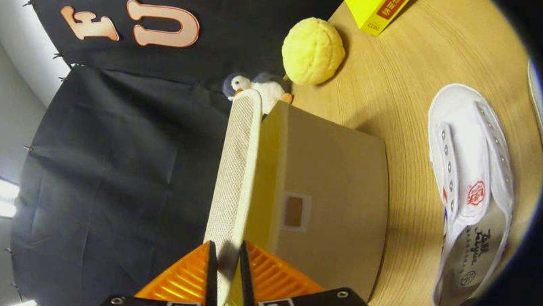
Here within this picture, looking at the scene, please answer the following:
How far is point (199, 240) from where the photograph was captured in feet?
3.141

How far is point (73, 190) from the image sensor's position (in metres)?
0.784

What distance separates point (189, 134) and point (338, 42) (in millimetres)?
906

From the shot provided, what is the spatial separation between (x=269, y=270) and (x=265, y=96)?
0.573m

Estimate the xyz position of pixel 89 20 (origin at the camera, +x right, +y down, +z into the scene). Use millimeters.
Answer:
(-740, -682, 547)

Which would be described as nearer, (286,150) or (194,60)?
(286,150)

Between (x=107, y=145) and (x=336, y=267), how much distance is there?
3.855 feet

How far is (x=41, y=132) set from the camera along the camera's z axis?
0.768 meters

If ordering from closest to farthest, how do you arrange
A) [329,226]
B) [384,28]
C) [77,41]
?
[329,226] < [384,28] < [77,41]

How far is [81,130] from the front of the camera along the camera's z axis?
882 millimetres

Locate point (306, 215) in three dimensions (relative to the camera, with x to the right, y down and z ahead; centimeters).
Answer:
(3.3, 6.2, 18.8)

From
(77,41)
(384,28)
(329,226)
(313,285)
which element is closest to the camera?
(313,285)

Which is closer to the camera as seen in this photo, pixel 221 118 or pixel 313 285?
pixel 313 285

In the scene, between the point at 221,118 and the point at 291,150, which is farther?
the point at 221,118

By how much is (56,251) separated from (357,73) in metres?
1.521

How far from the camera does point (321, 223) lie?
19.3cm

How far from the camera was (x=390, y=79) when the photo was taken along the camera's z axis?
297mm

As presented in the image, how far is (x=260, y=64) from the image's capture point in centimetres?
86.4

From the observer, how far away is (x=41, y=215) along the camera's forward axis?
657mm

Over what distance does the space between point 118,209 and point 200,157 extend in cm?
51.7

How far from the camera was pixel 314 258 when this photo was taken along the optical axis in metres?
0.179

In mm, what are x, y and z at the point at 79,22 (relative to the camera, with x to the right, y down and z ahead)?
(-807, -700, 538)

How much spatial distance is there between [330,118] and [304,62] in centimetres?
14.1
